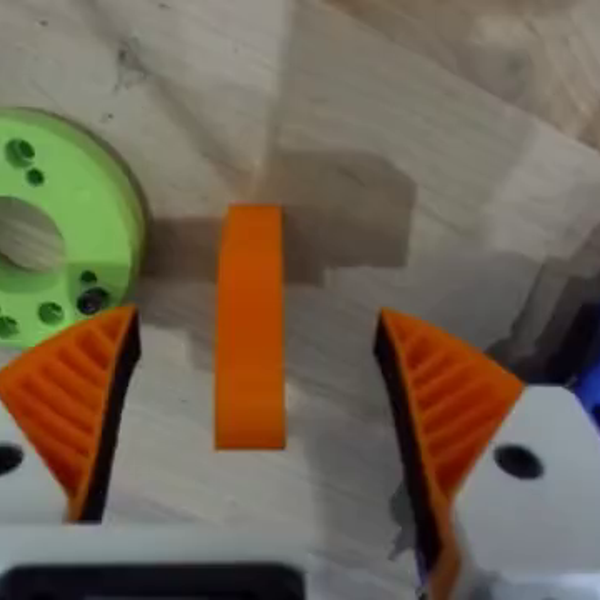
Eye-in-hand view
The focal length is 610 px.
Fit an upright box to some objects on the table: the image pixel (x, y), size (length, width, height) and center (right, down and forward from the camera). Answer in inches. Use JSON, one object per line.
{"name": "orange plastic block", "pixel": [249, 349], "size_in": [1.6, 0.7, 3.5], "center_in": [-0.6, 0.0, 7.6]}

